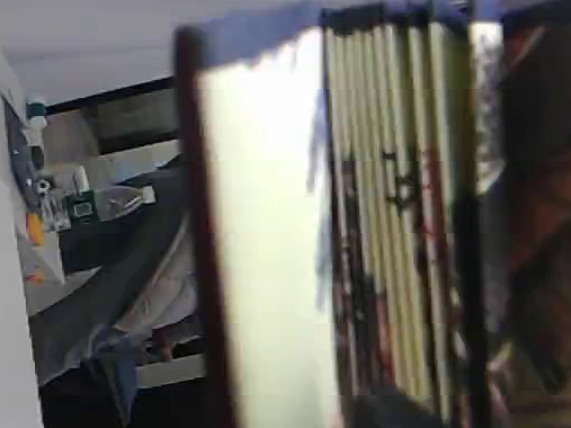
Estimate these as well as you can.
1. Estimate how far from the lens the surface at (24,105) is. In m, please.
Around 2.08 m.
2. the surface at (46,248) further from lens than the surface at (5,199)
Yes.
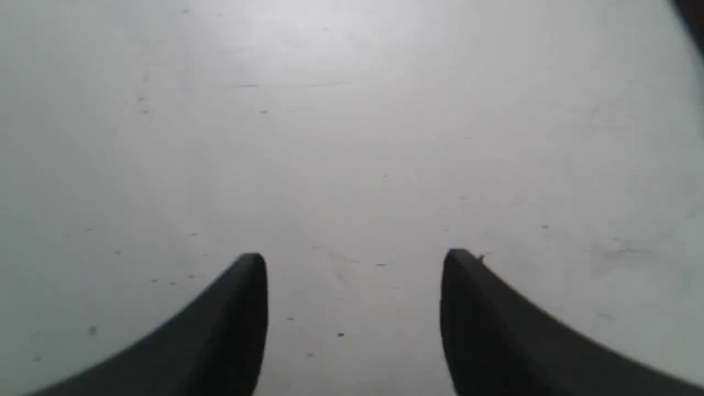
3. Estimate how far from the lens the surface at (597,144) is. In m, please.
Around 0.21 m.
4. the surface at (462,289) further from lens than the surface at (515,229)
No.
